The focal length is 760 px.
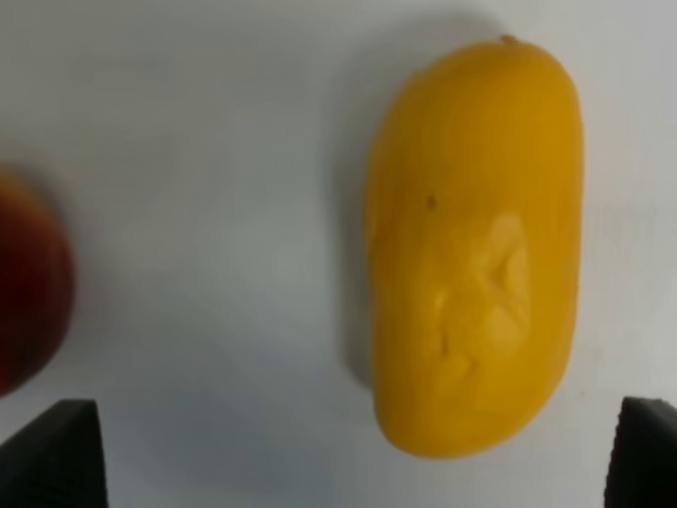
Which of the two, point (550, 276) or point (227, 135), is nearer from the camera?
point (550, 276)

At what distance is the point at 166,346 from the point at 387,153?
11.7cm

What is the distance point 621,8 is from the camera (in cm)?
22.5

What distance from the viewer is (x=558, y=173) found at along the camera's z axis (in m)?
0.191

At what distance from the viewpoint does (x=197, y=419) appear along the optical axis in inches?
10.91

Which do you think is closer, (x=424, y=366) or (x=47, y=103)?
(x=424, y=366)

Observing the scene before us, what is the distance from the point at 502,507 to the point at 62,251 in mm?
171

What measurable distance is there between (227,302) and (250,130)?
60 millimetres

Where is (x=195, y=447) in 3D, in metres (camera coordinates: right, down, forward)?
(-0.052, 0.071, 0.279)

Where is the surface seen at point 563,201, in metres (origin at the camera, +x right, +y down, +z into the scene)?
(0.056, -0.013, 0.192)

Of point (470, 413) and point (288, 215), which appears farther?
point (288, 215)

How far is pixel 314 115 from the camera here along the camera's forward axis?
0.255m

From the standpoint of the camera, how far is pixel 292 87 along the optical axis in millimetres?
254

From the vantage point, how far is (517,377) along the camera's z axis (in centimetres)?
19.4

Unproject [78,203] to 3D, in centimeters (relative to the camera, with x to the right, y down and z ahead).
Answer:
(-9.0, -1.8, 26.8)

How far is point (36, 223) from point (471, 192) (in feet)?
0.436

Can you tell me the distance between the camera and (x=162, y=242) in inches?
10.53

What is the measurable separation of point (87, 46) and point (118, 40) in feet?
0.037

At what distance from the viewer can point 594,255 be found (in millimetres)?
241

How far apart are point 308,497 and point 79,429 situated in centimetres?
18.0

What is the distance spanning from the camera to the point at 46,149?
0.873 ft
